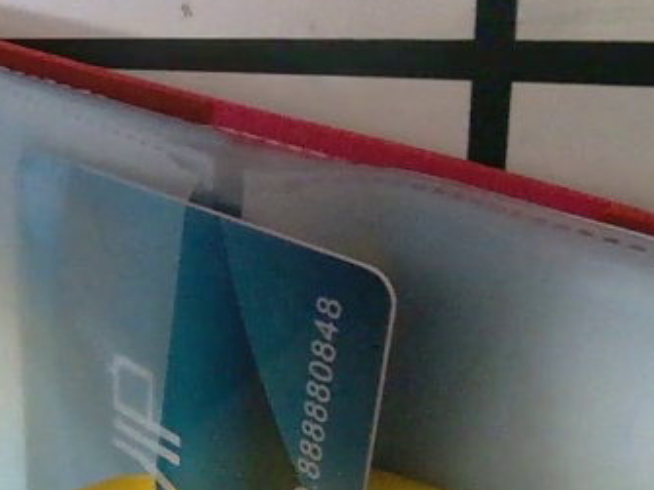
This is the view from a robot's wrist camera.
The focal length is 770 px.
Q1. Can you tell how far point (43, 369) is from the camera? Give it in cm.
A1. 10.0 centimeters.

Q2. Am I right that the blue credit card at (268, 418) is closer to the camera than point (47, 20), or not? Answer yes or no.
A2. Yes.

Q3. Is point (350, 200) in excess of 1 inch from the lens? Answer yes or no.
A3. Yes.

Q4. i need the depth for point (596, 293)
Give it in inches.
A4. 2.7 inches.

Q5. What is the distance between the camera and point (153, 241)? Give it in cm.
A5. 8.3 centimeters.

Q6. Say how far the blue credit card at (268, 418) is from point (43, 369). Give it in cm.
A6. 3.8 centimeters.

